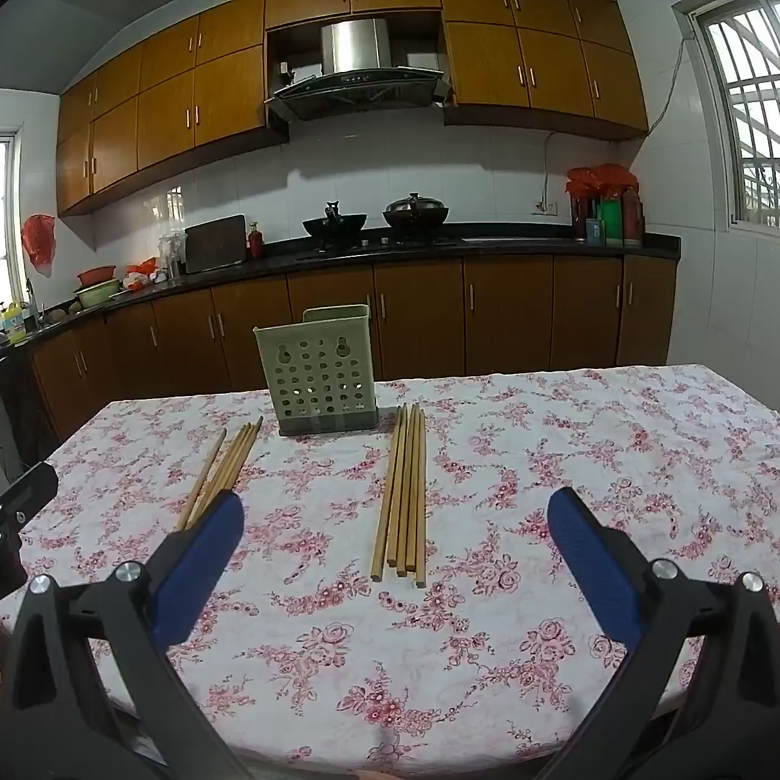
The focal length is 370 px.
Q: Exceeds 30 centimeters in width: the pale perforated holder? Yes or no?
A: no
Q: please estimate depth for the chopstick @ 204,472
A: Around 38.9 centimeters.
Q: Estimate depth: the pale perforated holder.
A: Looks like 42.1 centimeters.
